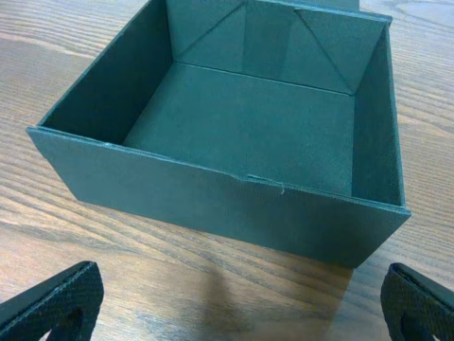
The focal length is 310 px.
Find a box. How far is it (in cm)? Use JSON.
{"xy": [219, 131], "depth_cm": 27.2}
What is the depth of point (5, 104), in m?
0.28
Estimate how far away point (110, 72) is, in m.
0.22
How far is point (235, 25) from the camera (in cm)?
27.7
